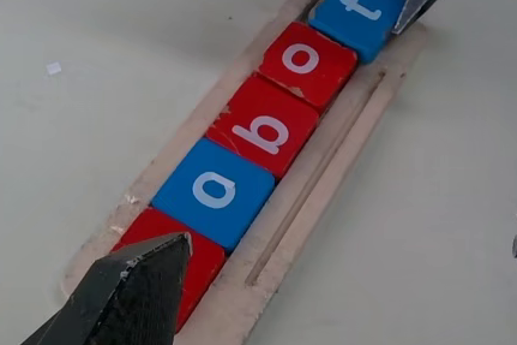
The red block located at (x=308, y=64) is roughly 1.2 in across.
